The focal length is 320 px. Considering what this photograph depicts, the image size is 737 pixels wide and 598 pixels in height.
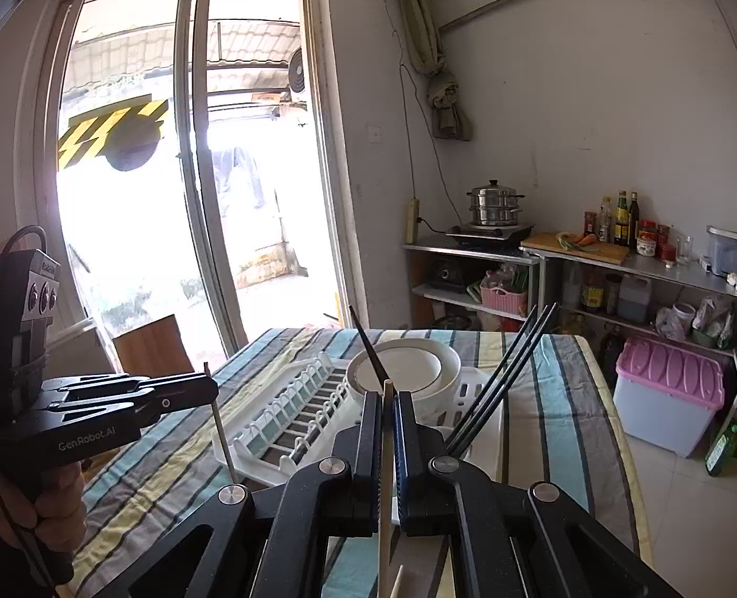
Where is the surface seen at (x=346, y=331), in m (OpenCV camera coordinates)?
(-0.050, 0.074, 0.735)

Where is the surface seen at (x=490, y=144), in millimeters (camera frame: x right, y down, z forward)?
(673, -885, 1583)

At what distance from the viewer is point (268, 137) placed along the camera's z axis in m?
2.97

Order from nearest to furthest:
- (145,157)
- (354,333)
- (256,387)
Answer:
(256,387) < (354,333) < (145,157)

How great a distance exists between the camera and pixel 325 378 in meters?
0.55

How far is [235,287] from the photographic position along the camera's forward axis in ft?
4.21

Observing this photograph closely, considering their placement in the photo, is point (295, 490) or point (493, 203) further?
point (493, 203)

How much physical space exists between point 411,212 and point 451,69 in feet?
3.23

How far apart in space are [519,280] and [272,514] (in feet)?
4.65

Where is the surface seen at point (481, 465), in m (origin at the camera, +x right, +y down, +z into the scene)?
(0.126, 0.187, 0.313)

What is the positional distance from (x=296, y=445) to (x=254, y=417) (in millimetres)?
111

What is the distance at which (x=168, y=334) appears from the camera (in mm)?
1077

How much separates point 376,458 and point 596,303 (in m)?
1.59

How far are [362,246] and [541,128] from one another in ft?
3.74

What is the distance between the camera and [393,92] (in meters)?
1.42

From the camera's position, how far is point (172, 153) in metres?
1.04

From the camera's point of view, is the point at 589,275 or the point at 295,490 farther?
the point at 589,275

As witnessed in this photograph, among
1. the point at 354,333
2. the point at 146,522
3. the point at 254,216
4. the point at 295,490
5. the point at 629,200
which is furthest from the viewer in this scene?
the point at 254,216

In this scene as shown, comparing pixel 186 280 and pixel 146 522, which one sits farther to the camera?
pixel 186 280

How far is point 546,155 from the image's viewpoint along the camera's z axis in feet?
4.49

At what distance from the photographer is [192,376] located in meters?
0.18

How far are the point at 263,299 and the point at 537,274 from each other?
270.7 centimetres

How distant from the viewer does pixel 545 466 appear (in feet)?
1.00
